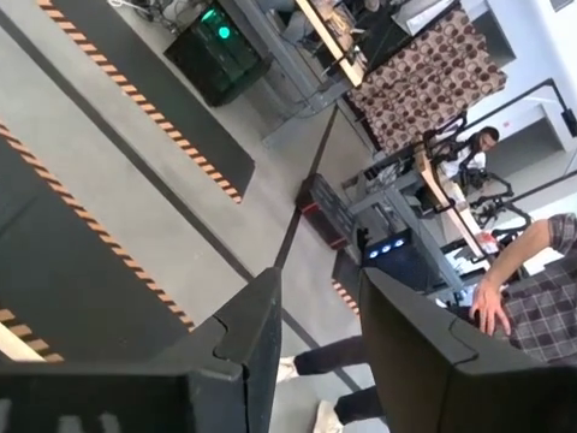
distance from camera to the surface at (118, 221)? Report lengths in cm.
168 centimeters
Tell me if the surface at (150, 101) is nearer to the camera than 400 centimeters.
yes
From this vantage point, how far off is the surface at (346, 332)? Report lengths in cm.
286 centimeters
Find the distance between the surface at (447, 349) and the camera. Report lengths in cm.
6 centimeters
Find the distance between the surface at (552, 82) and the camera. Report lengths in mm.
3806 millimeters
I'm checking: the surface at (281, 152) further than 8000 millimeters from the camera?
no
